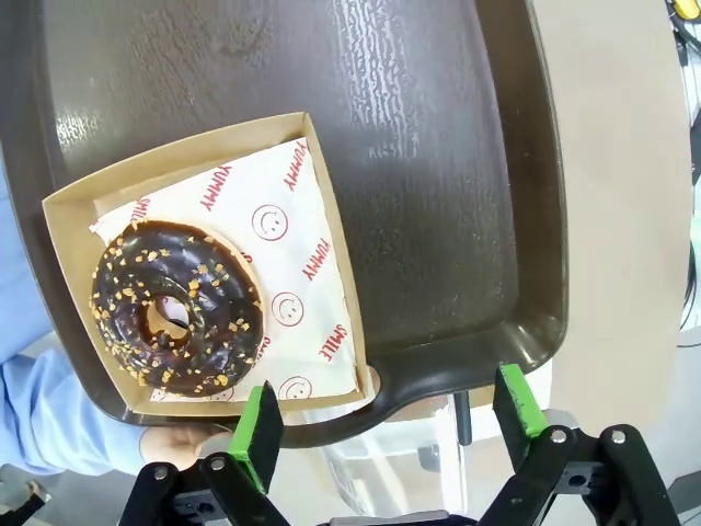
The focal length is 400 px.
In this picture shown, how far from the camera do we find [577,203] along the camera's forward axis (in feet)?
1.307

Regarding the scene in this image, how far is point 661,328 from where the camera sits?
484 mm

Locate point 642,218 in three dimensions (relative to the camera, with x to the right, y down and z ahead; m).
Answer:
(0.396, -0.070, 0.416)

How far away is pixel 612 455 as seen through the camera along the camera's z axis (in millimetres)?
73

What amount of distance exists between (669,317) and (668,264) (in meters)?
0.097

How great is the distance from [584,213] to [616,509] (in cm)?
42.2

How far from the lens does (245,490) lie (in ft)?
0.275

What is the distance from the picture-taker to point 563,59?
1.123 feet

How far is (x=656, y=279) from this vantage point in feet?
1.494

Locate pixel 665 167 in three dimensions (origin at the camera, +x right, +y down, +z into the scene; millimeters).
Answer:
(437, -141, 397)

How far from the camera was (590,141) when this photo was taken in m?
0.376

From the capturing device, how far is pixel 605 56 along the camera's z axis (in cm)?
34.0

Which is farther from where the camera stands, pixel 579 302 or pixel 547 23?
pixel 579 302

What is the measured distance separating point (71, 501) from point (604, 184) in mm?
3174

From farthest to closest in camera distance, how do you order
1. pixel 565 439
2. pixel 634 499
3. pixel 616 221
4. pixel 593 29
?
pixel 616 221 → pixel 593 29 → pixel 565 439 → pixel 634 499

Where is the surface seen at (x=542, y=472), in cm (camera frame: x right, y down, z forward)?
(4.6, 4.6, 7.5)

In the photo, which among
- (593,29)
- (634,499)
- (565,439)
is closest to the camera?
(634,499)

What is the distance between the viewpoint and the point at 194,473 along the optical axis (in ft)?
0.306

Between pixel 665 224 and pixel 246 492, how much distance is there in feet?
1.971

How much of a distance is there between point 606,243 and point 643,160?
124mm

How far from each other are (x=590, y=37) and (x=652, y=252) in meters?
0.303

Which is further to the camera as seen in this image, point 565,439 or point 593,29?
point 593,29

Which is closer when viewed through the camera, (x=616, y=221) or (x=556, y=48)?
(x=556, y=48)
